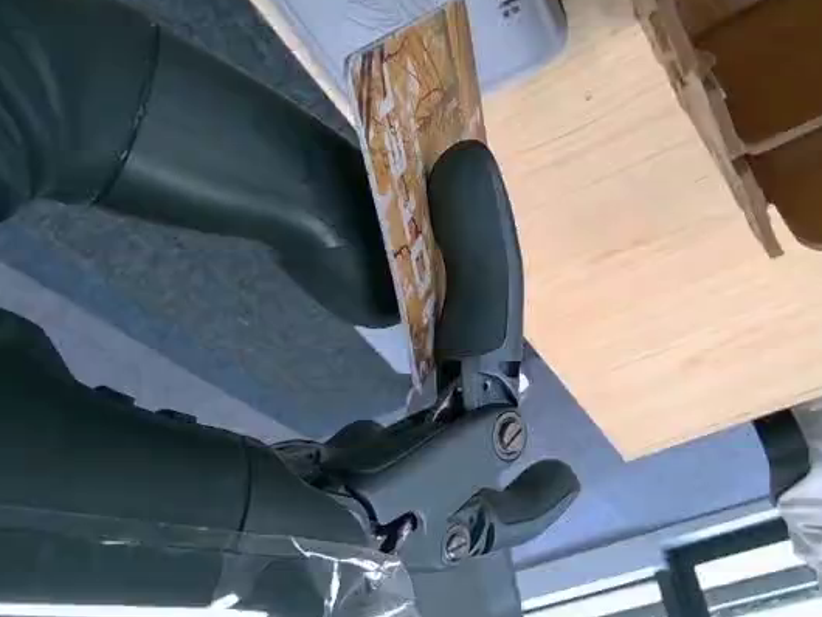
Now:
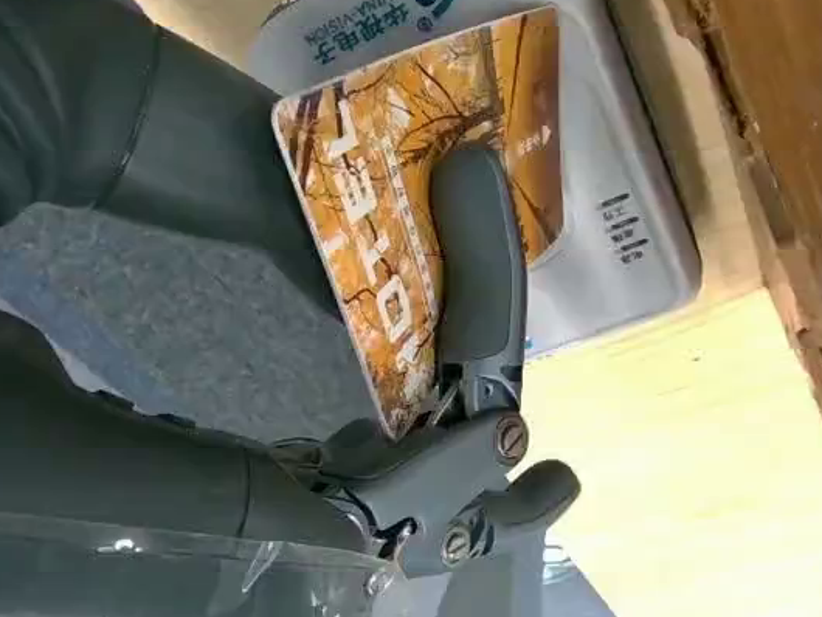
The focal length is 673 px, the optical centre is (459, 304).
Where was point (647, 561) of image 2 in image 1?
[569, 305]
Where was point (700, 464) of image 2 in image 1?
[601, 202]
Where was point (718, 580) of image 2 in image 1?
[628, 315]
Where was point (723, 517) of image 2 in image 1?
[626, 252]
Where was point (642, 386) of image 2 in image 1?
[546, 130]
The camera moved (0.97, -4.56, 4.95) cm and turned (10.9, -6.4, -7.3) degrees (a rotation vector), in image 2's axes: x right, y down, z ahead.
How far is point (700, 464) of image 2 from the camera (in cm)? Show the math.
In image 1: (601, 202)
Lens distortion: small
Without the rotation = (601, 202) rotated by (-10.9, 6.4, 7.3) degrees = (684, 354)
Shift in y = 354 − 464 = -110 px
Pixels from centre = 354 − 304 = 50 px
Depth = (focal length × move down − pixels from centre × move ahead) / shift = (673 × (-4.56) − 50 × 4.95) / (-110) = (-3068.88 − 247.5) / (-110) = -3316.38 / (-110) = 30.1 cm
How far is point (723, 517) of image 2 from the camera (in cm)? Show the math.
In image 1: (626, 252)
Lens distortion: small
Without the rotation = (626, 252) rotated by (-10.9, 6.4, 7.3) degrees = (707, 408)
Shift in y = 408 − 517 = -109 px
Pixels from centre = 408 − 304 = 104 px
Depth = (focal length × move down − pixels from centre × move ahead) / shift = (673 × (-4.56) − 104 × 4.95) / (-109) = (-3068.88 − 514.8) / (-109) = -3583.68 / (-109) = 32.9 cm
